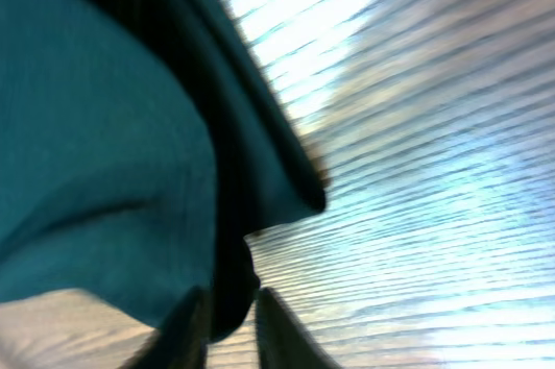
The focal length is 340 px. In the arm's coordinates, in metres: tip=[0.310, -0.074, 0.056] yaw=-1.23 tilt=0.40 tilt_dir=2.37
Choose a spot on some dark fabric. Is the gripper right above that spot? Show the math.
Dark fabric: at (112, 156)
Where the gripper would land: (283, 185)
Error right in the image ~ -0.087 m
Error up in the image ~ -0.004 m
Image right, in the arm's axes = (cos(yaw), sin(yaw)) = (cos(-1.23), sin(-1.23)) = (0.334, -0.942)
Image up, in the arm's axes = (-sin(yaw), cos(yaw)) = (0.942, 0.334)
Move = error right * image right + error up * image up = -0.087 * (0.334, -0.942) + (-0.004) * (0.942, 0.334) = (-0.033, 0.081) m
Goal = tip + move = (0.310, -0.074) + (-0.033, 0.081) = (0.277, 0.007) m
Length of the move = sqrt((-0.033)**2 + 0.081**2) = 0.087 m
Lined up (within 0.02 m)? 0.087 >= 0.02, so no
